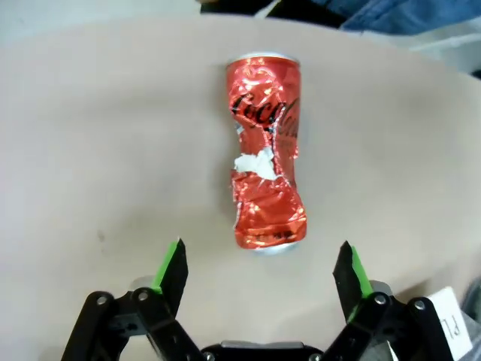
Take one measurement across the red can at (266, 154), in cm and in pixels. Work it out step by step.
Physical span: about 12.2 cm
Edge pixels: (262, 53), (270, 246)
Span in the image = sqrt((270 - 262)^2 + (246 - 53)^2) = 193 px
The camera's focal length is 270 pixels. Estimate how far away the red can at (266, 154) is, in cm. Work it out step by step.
Depth = focal length * physical span / span in the image = 270 * 12.2 / 193 = 17.1 cm
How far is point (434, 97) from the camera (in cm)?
24.6
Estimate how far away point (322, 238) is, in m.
0.237
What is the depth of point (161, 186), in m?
0.198
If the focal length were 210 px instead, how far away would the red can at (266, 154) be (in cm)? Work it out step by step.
Depth = focal length * physical span / span in the image = 210 * 12.2 / 193 = 13.3 cm
